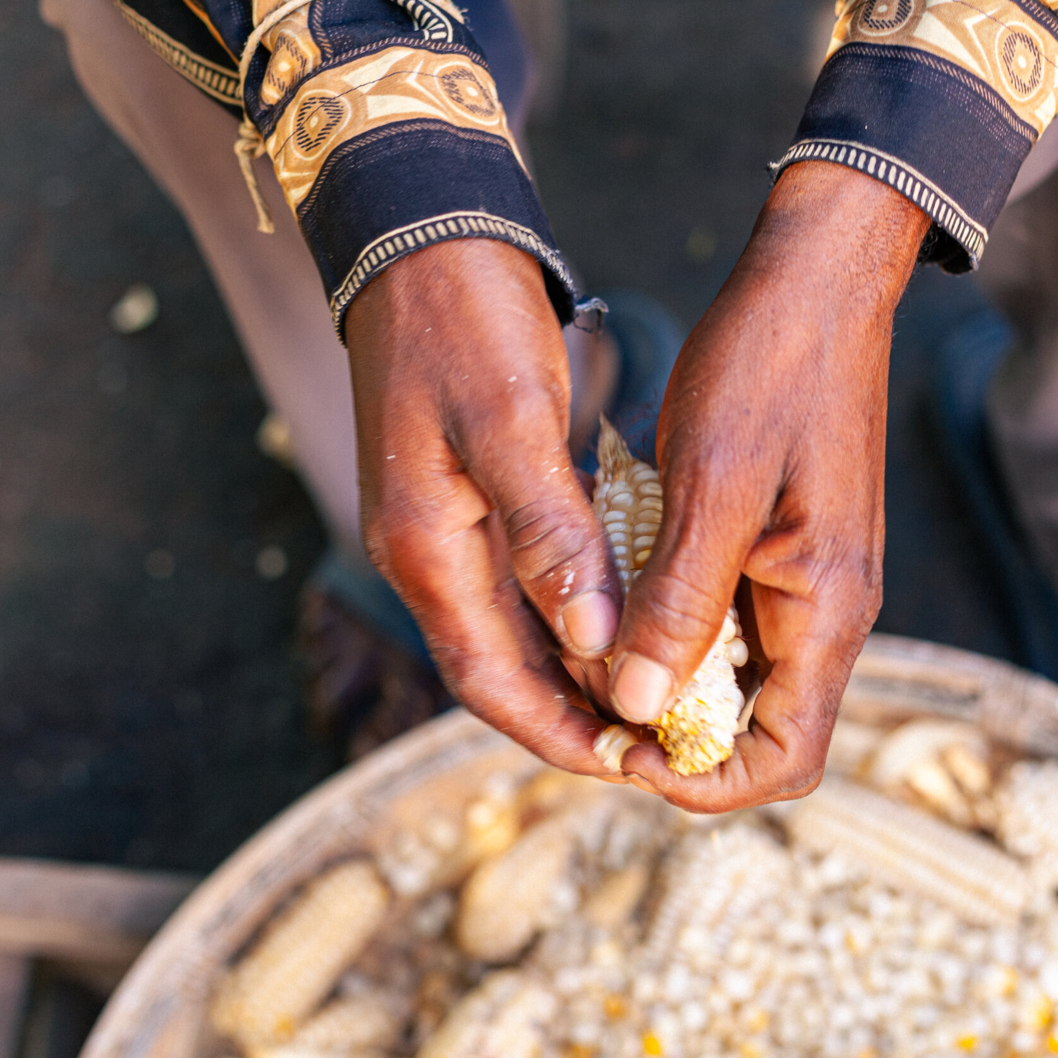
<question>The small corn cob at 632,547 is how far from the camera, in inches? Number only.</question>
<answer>14.9</answer>
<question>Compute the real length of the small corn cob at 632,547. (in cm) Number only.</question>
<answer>10.0</answer>
